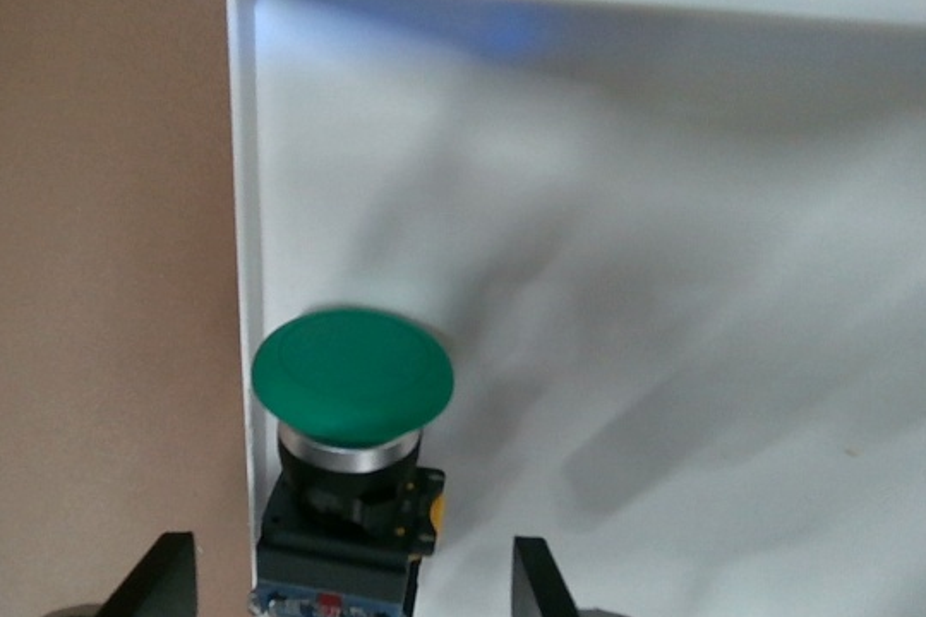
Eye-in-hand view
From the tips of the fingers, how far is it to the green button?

roughly 0.046 metres

